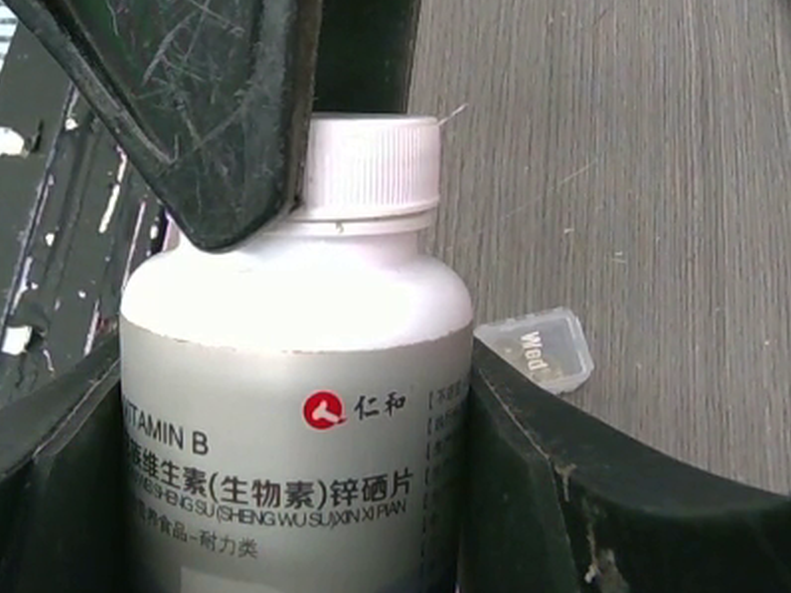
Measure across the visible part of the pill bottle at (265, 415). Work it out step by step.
True span ~ 4.5 cm
Edge pixels: (124, 415), (462, 415)
Span in pixels = 462 - 124 = 338 px
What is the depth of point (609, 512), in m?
0.06
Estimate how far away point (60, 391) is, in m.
0.11
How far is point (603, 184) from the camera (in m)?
0.33
